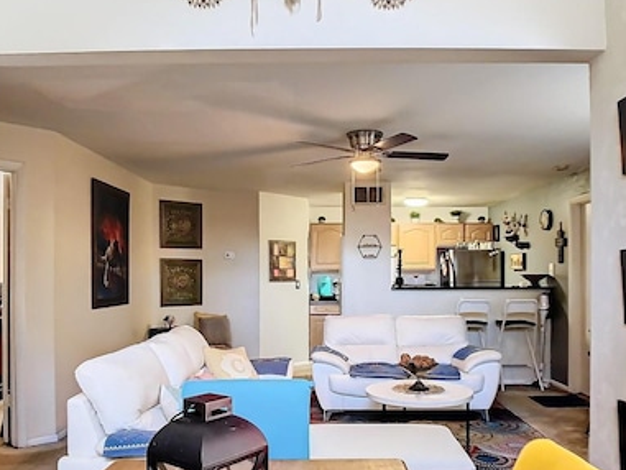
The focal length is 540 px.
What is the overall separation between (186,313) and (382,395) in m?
3.67

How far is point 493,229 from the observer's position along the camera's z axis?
8.72 m

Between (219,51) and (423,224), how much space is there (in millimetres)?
7106

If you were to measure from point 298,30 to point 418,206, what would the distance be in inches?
275

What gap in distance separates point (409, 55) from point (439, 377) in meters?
3.08

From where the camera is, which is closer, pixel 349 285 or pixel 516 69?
pixel 516 69

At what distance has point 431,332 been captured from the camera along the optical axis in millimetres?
5320

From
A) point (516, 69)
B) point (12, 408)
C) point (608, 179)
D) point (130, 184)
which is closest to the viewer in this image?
point (608, 179)

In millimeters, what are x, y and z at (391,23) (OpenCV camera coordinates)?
(305, -797, 2160)

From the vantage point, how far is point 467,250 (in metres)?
7.76

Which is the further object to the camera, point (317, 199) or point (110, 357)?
point (317, 199)

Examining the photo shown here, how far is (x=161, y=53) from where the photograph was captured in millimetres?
2233

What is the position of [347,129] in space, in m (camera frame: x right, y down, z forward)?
(0.28, -0.83, 4.41)

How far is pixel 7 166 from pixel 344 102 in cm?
251

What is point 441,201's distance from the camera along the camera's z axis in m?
8.49

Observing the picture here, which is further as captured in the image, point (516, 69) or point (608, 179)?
point (516, 69)

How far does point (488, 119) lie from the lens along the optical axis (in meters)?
4.17

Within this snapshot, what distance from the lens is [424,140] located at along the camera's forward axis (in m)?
4.85

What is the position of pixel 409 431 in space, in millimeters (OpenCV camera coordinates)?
(555, 1122, 2970)

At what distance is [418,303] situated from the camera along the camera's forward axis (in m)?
6.25

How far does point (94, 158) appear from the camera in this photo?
5055mm

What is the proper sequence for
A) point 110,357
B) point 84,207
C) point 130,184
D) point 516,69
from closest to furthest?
point 110,357 < point 516,69 < point 84,207 < point 130,184

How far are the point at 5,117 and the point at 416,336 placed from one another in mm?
3934
